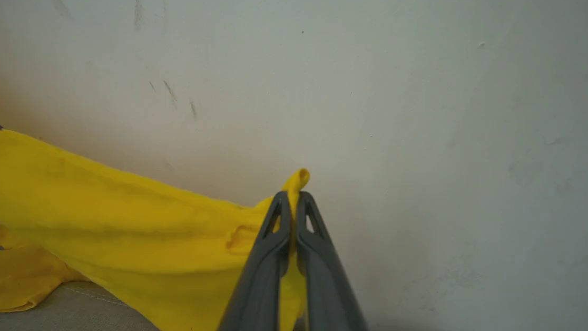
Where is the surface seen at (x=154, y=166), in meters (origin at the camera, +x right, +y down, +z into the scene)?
(-0.131, 0.001, 0.242)

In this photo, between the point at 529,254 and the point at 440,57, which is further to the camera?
the point at 529,254

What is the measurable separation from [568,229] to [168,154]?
350mm

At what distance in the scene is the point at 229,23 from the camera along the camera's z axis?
0.163 metres

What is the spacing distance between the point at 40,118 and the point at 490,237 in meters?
0.422

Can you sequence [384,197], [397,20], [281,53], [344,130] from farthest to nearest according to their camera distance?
1. [384,197]
2. [344,130]
3. [281,53]
4. [397,20]

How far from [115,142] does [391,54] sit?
0.238 meters

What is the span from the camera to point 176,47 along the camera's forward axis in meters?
0.176

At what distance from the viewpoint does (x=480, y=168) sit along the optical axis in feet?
0.624

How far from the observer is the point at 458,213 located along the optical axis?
21.6 cm

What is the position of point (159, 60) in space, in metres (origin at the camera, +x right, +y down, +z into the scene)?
(-0.096, -0.075, 0.183)

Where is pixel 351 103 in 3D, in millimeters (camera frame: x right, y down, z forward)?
(39, -43, 178)

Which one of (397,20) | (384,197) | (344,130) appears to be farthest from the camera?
(384,197)

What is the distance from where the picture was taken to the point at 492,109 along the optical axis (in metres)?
0.166

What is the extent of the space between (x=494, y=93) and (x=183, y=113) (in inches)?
8.61

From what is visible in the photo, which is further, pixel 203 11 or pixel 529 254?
pixel 529 254

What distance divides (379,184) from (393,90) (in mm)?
77

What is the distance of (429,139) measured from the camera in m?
0.184

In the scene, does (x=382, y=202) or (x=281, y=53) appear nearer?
(x=281, y=53)

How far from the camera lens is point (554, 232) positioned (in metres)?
0.212

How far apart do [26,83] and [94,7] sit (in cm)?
10.9

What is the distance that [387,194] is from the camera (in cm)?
21.6

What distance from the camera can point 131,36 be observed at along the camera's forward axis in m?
0.176
